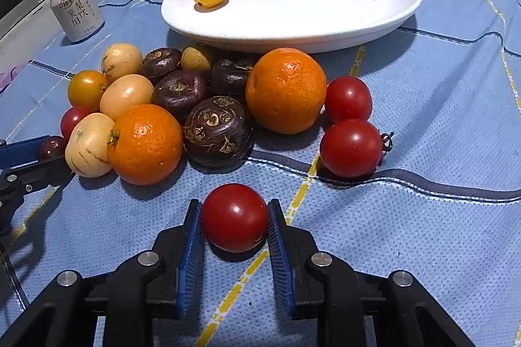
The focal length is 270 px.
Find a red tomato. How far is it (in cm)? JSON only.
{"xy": [234, 216], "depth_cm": 10.8}
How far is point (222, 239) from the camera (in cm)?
10.9
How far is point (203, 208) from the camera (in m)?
0.116
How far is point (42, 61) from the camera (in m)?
0.347
